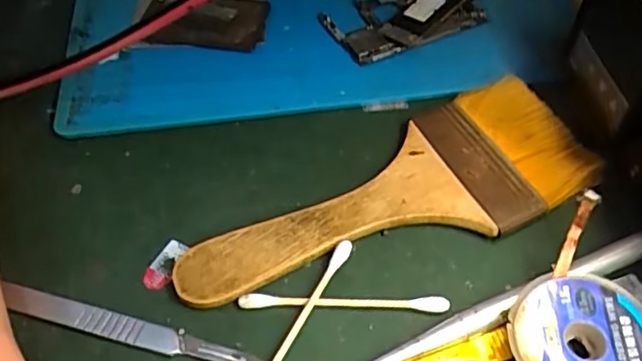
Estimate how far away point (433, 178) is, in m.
0.216
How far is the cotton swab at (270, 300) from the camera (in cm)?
20.2
